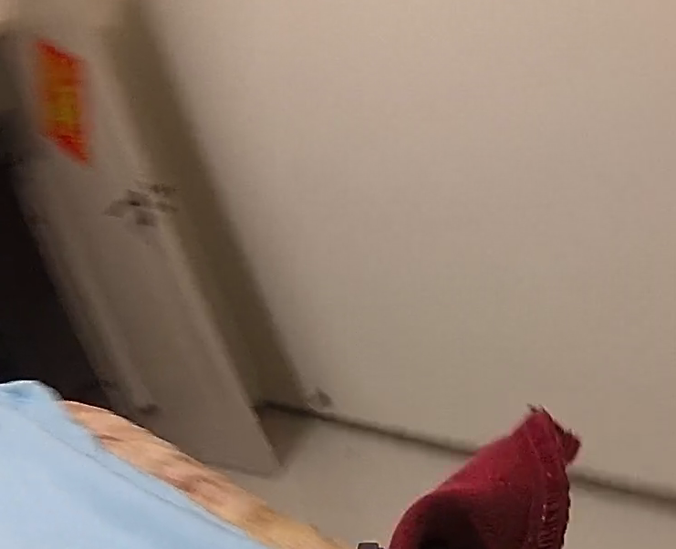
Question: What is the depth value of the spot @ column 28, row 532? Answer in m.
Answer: 0.50 metres

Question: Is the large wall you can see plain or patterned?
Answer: The wall is plain, with no pattern on it.

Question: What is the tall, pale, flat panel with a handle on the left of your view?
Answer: An open door

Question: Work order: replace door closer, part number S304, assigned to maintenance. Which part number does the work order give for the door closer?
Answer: The work order gives part number S304.

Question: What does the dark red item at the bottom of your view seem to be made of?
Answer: It seems to be made of fabric.

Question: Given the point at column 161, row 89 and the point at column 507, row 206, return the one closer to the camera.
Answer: The point at column 507, row 206

